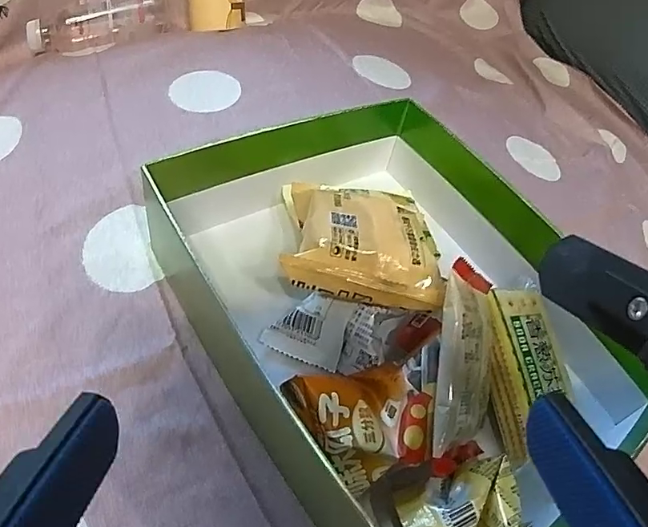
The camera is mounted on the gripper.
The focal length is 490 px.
[INFO] larger camera distance the soda cracker pack @ (528,360) or the orange packet @ (352,432): soda cracker pack
[INFO] more remote of the spot at (203,90) and the yellow bread packet @ (360,248): spot at (203,90)
[INFO] the soda cracker pack @ (528,360) / the yellow bread packet @ (360,248) distance (mm): 121
